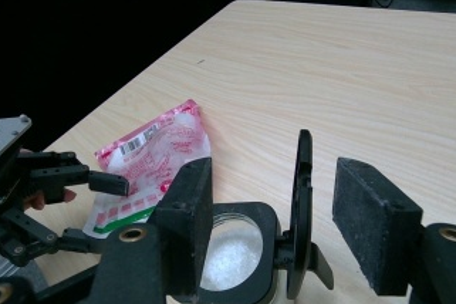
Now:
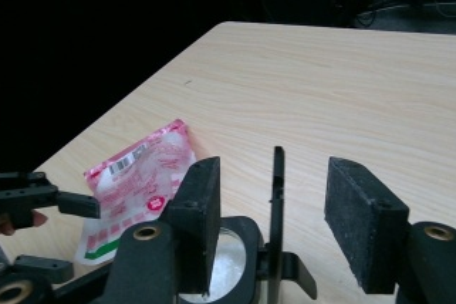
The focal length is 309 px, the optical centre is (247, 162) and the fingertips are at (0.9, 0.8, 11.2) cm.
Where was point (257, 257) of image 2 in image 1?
[275, 245]
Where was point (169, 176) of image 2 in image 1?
[182, 160]
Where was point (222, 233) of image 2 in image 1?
[236, 219]
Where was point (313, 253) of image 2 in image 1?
[329, 242]
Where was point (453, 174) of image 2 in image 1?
out of view
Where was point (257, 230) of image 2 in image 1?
[275, 217]
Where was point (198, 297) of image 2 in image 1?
[212, 284]
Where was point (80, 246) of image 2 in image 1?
[88, 222]
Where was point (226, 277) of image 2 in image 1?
[241, 264]
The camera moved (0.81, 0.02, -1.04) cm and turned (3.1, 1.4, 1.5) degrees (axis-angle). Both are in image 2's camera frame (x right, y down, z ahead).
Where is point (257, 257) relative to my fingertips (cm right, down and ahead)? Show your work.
Match in image 1: (275, 245)
Lens distortion: small
With the camera's turn undone = (275, 245) rotated by (-3.1, -1.4, -1.5) degrees = (270, 262)
Shift in x = 270 - 257 = 13 px
Pixels from centre = 270 - 247 = 23 px
Depth = (focal length * move right - pixels from centre * move ahead) / shift = (309 * 0.81 - 23 * (-1.04)) / 13 = (250.29 - (-23.92)) / 13 = 274.21 / 13 = 21.1 cm
Right of the camera = (x - centre x) * depth / focal length = (257 - 247) * 21.1 / 309 = 0.7 cm
Down from the camera = (y - centre y) * depth / focal length = (257 - 162) * 21.1 / 309 = 6.5 cm
Offset = (right, down, depth) - fingertips = (0.7, 6.5, 21.1) - (0.9, 0.8, 11.2) = (-0.2, 5.7, 9.9) cm
Between the fingers? no
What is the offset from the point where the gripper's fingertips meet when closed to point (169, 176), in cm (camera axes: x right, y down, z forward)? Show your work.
Match in image 1: (182, 160)
Lens distortion: small
With the camera's turn undone = (182, 160) rotated by (-3.1, -1.4, -1.5) degrees = (174, 179)
Shift in x = 174 - 169 = 5 px, too small to triangulate
Estimated depth: about 33.2 cm
Right of the camera = (x - centre x) * depth / focal length = (169 - 247) * 33.2 / 309 = -8.4 cm
Down from the camera = (y - centre y) * depth / focal length = (176 - 162) * 33.2 / 309 = 1.5 cm
Offset = (right, down, depth) - fingertips = (-8.4, 1.5, 33.2) - (0.9, 0.8, 11.2) = (-9.3, 0.7, 22.0) cm
Between the fingers? no
